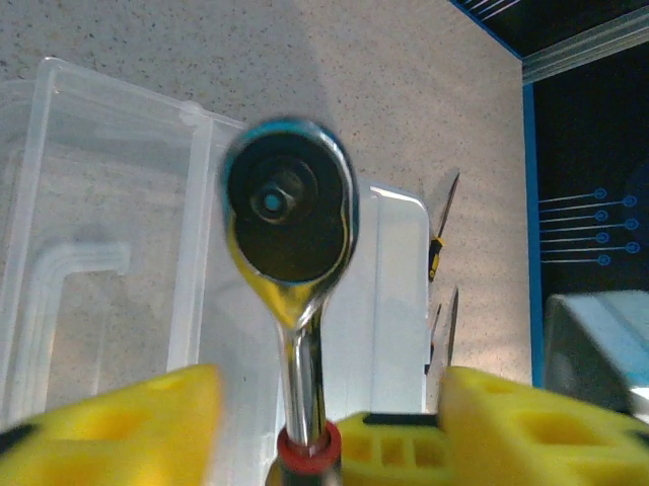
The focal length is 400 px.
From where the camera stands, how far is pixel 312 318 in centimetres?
9.0

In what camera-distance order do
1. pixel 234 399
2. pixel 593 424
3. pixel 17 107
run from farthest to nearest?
pixel 234 399
pixel 17 107
pixel 593 424

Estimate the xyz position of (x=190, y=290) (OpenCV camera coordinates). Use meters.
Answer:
(-0.099, 0.035, 0.290)

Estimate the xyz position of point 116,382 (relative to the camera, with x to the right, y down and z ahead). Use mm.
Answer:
(-135, 91, 254)

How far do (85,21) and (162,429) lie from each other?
29.2 centimetres

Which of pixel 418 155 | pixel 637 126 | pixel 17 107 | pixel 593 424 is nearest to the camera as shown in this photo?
pixel 593 424

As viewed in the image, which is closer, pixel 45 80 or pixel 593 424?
pixel 593 424

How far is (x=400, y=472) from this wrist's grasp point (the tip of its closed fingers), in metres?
0.05

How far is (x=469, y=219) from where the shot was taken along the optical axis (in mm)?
545

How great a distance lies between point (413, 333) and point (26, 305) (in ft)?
1.18

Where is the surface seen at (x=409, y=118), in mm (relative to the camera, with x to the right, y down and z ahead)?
(102, -149, 474)

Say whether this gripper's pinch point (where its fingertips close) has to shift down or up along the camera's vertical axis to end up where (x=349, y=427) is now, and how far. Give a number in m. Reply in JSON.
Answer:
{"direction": "down", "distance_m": 0.029}

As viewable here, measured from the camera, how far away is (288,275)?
8.6 cm

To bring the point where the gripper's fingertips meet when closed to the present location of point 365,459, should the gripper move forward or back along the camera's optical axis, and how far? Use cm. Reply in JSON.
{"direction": "forward", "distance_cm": 3.4}

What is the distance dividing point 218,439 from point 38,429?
263 millimetres

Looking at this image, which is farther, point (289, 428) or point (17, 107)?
point (17, 107)

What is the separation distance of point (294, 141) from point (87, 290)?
0.740ft

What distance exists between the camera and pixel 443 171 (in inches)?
20.18

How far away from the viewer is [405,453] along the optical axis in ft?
0.42

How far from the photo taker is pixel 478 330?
0.54 meters

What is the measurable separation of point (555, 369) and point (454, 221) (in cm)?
42.0

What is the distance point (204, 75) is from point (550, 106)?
66.2cm

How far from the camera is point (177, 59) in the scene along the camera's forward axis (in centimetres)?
29.5

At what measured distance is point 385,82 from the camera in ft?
1.48

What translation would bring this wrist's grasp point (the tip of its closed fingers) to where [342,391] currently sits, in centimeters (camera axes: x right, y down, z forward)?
(1.6, 10.8, 28.3)

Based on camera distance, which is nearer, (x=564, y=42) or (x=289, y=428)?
(x=289, y=428)

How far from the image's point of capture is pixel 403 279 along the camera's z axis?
0.45 meters
